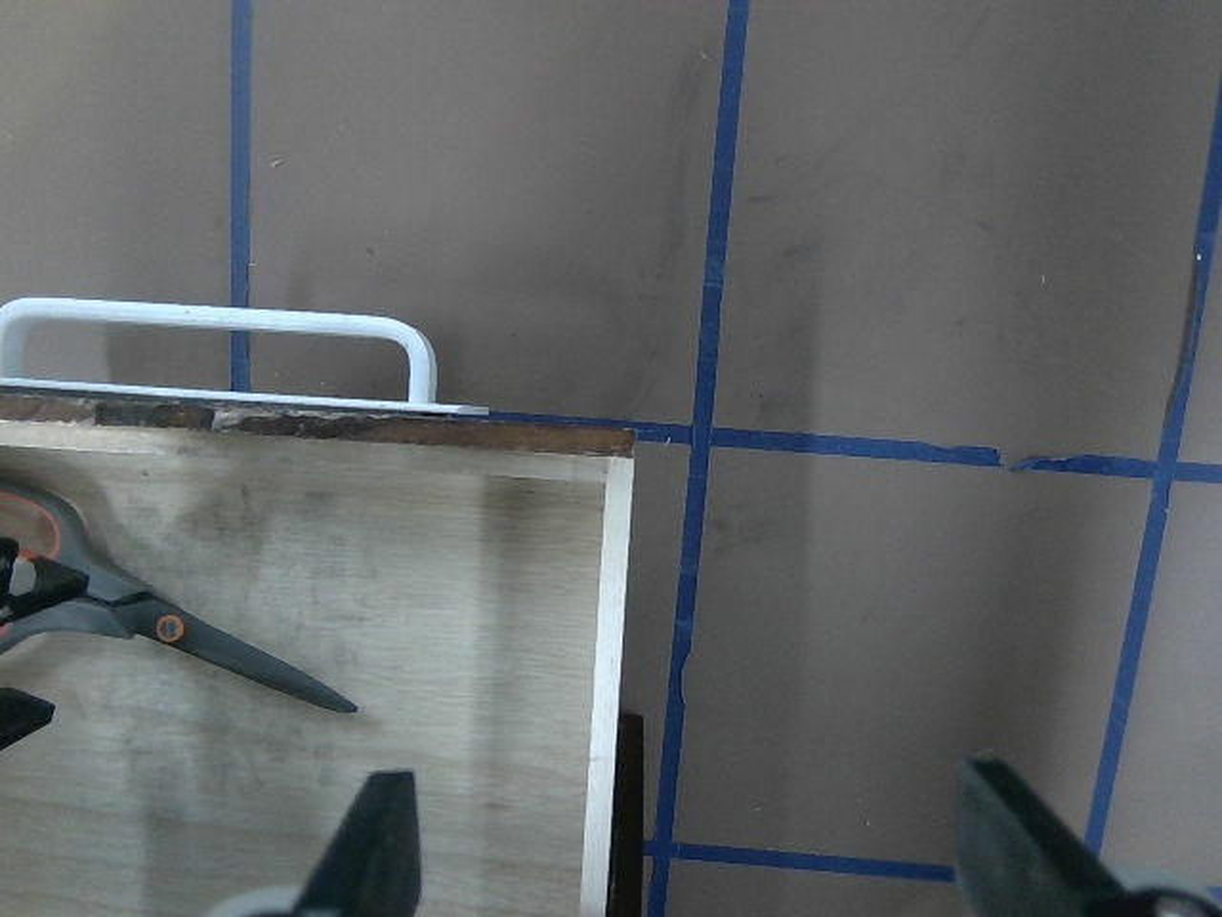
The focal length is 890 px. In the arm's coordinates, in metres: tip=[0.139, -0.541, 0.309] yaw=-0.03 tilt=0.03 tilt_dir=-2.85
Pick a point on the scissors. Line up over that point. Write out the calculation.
Scissors: at (65, 587)
Spot straight below the gripper: (658, 508)
Gap right in the picture ≈ -0.217 m
Gap up in the picture ≈ -0.002 m
Picture right, in the arm's axes = (cos(yaw), sin(yaw)) = (cos(-0.03), sin(-0.03)) = (1.000, -0.030)
Picture up, in the arm's axes = (-sin(yaw), cos(yaw)) = (0.030, 1.000)
Move = gap right · picture right + gap up · picture up = -0.217 · (1.000, -0.030) + (-0.002) · (0.030, 1.000) = (-0.217, 0.005) m
Goal = tip + move = (0.139, -0.541) + (-0.217, 0.005) = (-0.078, -0.536) m
Distance to move = √((-0.217)² + 0.005²) = 0.217 m
Lined up to begin with (within 0.02 m)? 0.217 ≥ 0.02, so no
